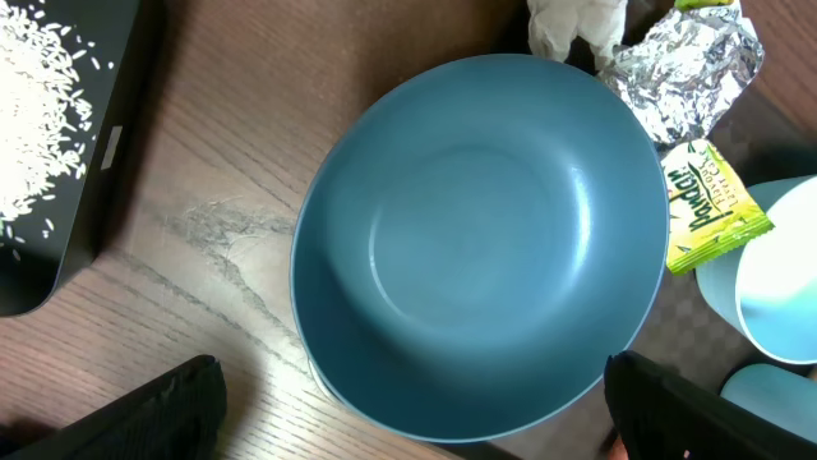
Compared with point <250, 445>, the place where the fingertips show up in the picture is higher.
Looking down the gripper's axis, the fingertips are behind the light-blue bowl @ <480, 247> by 156 mm.
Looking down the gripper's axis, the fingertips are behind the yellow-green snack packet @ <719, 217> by 141 mm.
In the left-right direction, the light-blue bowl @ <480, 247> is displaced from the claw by 43 mm to the right.
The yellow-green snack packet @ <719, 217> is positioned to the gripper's right.
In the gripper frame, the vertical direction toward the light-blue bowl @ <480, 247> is down.
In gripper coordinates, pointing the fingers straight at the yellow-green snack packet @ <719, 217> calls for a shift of 174 mm to the right and 23 mm down.
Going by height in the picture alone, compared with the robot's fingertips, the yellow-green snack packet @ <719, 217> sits higher.
